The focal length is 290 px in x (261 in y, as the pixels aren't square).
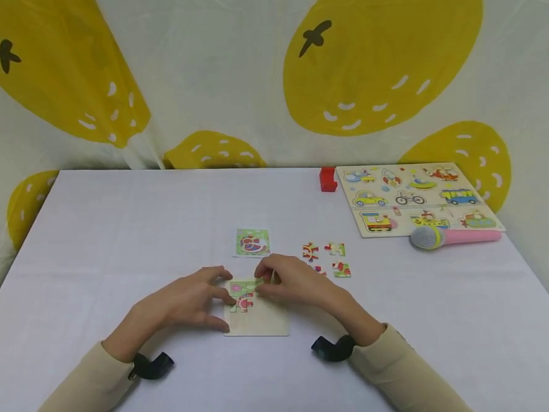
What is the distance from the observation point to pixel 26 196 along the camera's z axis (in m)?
0.578

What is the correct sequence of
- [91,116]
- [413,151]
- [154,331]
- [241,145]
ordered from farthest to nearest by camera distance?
[413,151] > [241,145] > [91,116] > [154,331]

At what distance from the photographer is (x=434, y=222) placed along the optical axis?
66.8cm

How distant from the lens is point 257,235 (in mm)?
608

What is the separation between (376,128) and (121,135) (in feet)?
1.866

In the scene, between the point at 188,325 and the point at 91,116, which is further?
the point at 91,116

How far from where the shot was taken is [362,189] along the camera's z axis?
2.332 feet

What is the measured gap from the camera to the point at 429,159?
786 mm

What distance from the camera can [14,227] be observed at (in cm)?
53.9

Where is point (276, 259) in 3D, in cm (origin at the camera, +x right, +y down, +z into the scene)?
(0.2, 9.8, 49.1)

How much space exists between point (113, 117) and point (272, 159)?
1.236 feet

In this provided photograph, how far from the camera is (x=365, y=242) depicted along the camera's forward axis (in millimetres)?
628

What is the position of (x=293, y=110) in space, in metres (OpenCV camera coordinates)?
(0.036, -0.214, 0.603)

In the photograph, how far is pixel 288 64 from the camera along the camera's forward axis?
1.709 feet

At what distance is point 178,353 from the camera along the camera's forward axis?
0.453 meters

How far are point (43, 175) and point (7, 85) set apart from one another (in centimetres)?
22.5

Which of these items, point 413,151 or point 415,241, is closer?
point 415,241

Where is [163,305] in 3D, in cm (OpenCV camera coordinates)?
(-16.1, 16.0, 40.1)

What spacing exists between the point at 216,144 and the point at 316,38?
0.310 metres

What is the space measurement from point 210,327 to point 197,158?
17.28 inches

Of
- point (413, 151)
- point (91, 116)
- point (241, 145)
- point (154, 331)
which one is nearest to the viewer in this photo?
point (154, 331)

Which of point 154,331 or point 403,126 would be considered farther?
point 403,126

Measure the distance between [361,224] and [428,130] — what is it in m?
0.282
